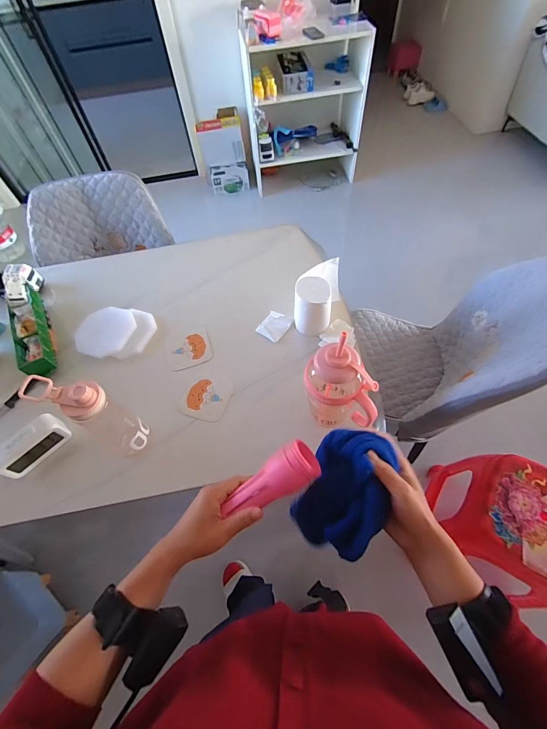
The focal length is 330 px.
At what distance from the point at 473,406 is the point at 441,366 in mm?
341

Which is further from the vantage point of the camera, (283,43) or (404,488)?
(283,43)

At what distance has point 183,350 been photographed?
83.7cm

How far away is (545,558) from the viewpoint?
78.4 cm

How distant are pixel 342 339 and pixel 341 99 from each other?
239.9 cm

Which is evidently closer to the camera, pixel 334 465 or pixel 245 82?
pixel 334 465

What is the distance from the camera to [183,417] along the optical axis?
742 mm

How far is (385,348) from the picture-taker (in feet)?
3.692

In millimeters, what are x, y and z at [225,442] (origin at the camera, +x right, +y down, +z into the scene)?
(-111, 178, 746)

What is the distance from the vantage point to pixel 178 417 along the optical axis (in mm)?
743

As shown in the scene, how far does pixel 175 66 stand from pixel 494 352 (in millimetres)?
2375

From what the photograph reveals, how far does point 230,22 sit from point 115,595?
2.669 metres

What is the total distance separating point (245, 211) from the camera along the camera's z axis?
2400 millimetres

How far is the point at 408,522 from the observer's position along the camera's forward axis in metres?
0.349

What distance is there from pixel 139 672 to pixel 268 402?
51.5 cm

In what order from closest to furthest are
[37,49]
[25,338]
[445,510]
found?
[25,338]
[445,510]
[37,49]

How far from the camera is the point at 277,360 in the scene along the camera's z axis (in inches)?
32.19

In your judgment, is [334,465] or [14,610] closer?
[334,465]

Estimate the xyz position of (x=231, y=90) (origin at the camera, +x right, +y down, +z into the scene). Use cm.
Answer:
(-26.6, -175.1, 207.8)

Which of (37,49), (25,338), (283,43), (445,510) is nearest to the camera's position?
(25,338)

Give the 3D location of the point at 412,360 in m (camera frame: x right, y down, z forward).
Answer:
(0.459, -0.012, 1.078)

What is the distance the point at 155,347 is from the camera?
2.759 ft

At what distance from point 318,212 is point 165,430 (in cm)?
222.9
